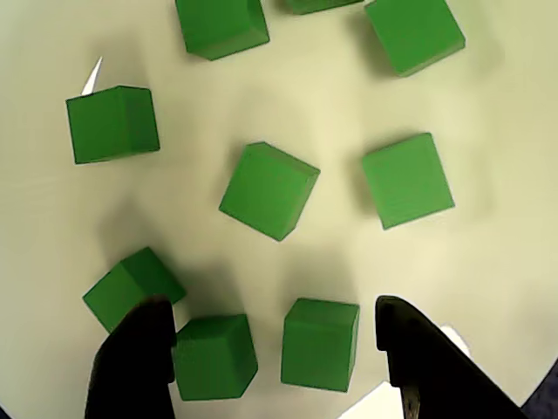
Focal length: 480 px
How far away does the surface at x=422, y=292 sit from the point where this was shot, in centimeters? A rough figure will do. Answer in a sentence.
Looking through the camera, the surface at x=422, y=292 is about 16 centimetres away.
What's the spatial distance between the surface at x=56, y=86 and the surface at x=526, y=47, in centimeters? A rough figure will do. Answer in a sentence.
The vector from the surface at x=56, y=86 to the surface at x=526, y=47 has a length of 19 centimetres.
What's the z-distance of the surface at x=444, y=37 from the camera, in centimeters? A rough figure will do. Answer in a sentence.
From the look of it, the surface at x=444, y=37 is 13 centimetres from the camera.
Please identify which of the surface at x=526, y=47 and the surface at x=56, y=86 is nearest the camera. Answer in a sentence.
Checking the surface at x=526, y=47 against the surface at x=56, y=86, the one with less depth is the surface at x=526, y=47.
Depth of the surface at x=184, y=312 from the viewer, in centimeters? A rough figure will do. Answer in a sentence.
From the viewpoint of this photo, the surface at x=184, y=312 is 17 centimetres away.
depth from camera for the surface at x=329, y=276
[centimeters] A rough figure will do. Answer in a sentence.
Looking through the camera, the surface at x=329, y=276 is about 16 centimetres away.
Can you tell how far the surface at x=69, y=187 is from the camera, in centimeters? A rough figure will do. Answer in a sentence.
Measured from the camera, the surface at x=69, y=187 is 18 centimetres away.
